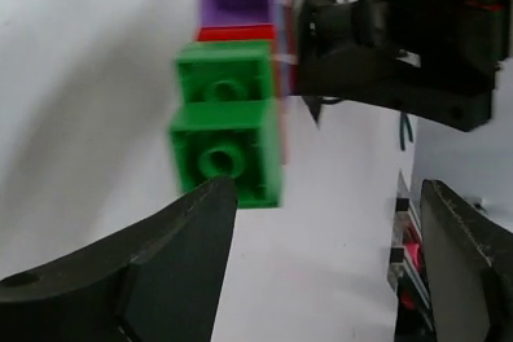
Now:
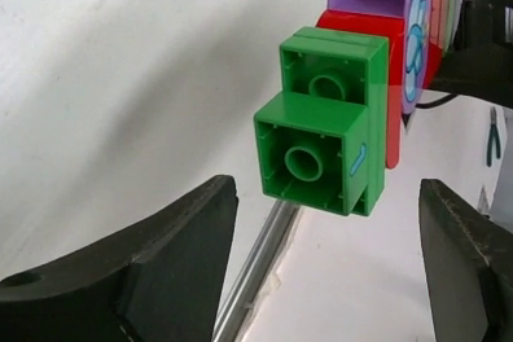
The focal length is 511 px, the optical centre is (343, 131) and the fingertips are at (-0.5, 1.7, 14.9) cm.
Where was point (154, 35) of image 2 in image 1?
[36, 61]
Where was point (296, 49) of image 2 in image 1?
[190, 60]
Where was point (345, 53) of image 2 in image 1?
[238, 56]
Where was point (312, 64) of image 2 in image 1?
[206, 73]
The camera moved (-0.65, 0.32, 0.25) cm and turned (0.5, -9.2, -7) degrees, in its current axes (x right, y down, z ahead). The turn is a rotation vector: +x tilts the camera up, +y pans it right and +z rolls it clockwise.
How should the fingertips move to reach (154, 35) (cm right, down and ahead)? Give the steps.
In image 1: (36, 61)
Lens distortion: small
Without the rotation = (36, 61) rotated by (-0.5, 9.2, 7) degrees = (148, 41)
Parallax in x = 148 - 154 = -6 px, too small to triangulate
Depth ≈ 30.9 cm
Right of the camera = (x - centre x) × depth / focal length = (154 - 343) × 30.9 / 511 = -11.4 cm
Down from the camera = (y - centre y) × depth / focal length = (35 - 131) × 30.9 / 511 = -5.8 cm
Offset = (right, down, depth) - fingertips = (-11.4, -5.8, 30.9) - (-0.5, 1.7, 14.9) = (-10.9, -7.5, 16.0) cm
Between the fingers? no
